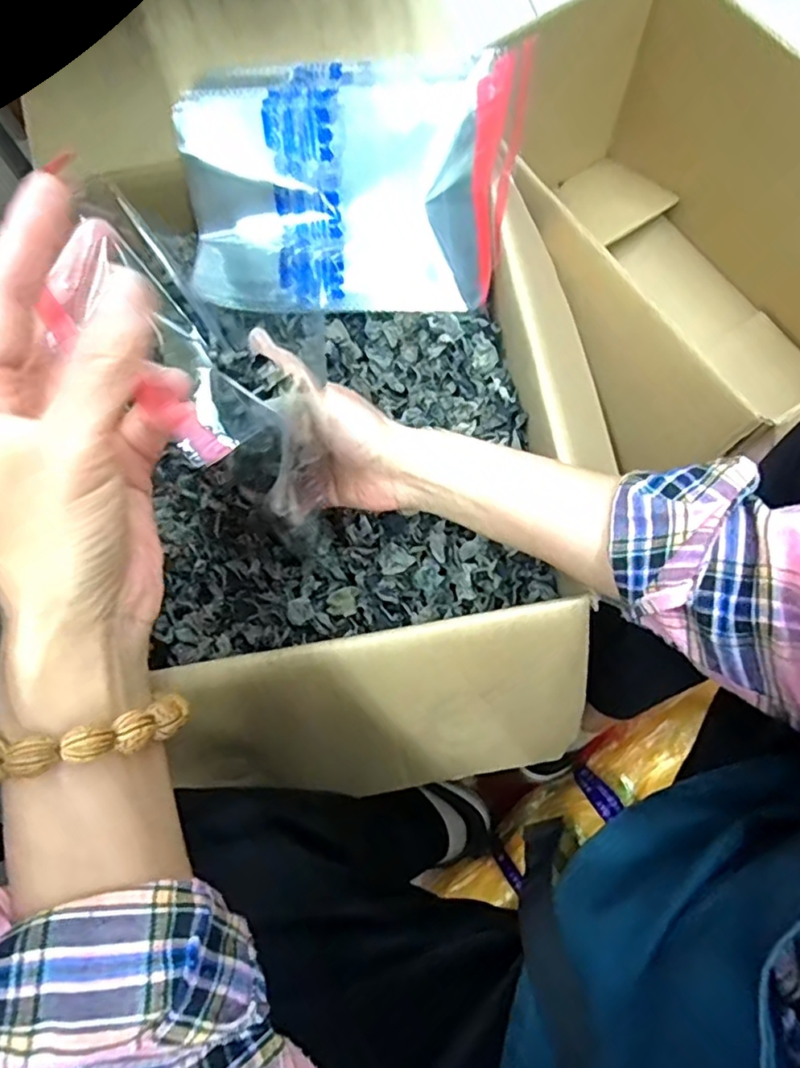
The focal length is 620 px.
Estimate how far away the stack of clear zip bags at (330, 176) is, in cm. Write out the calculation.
Opposite edges: (172, 116), (524, 116)
Actual span ≈ 26.1 cm
Apparent span = 524 − 172 = 352 px
Distance = focal length × actual span / apparent span = 620 × 26.1 / 352 = 46.0 cm
